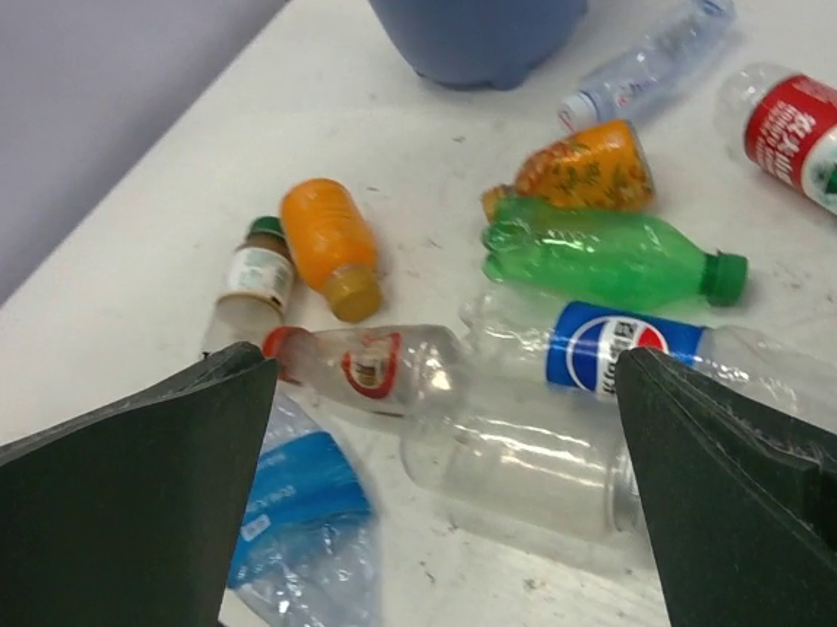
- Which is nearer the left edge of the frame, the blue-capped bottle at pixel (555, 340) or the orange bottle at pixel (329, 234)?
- The orange bottle.
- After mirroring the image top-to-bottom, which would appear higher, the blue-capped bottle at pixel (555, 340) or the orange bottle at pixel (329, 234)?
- The blue-capped bottle.
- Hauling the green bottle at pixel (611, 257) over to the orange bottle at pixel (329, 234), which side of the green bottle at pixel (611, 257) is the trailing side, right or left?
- Right.
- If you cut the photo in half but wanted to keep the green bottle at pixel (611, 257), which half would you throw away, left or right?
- Left.
